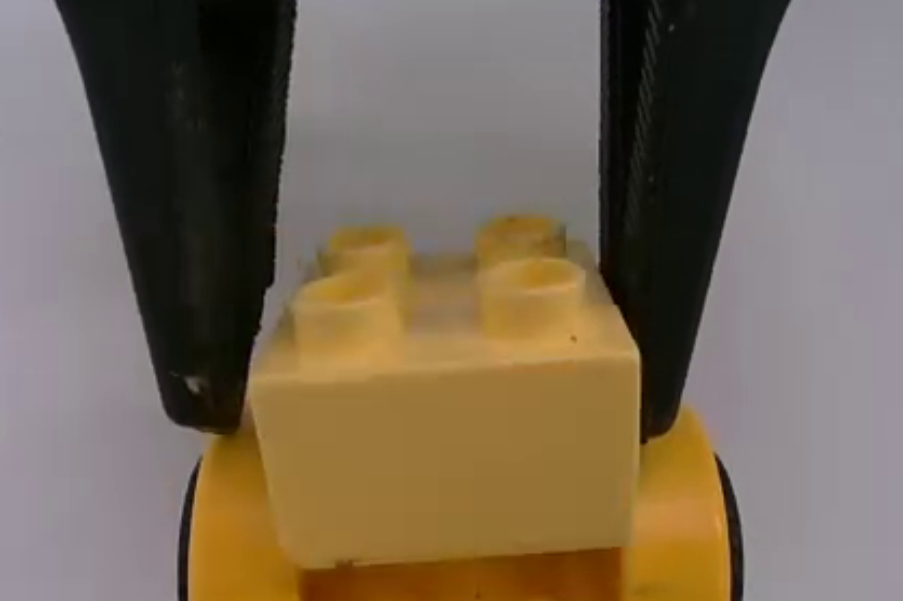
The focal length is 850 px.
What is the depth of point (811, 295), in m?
0.156
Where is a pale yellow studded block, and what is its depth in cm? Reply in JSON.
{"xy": [452, 442], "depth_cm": 7.5}
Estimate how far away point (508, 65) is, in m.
0.205
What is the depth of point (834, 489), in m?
0.129
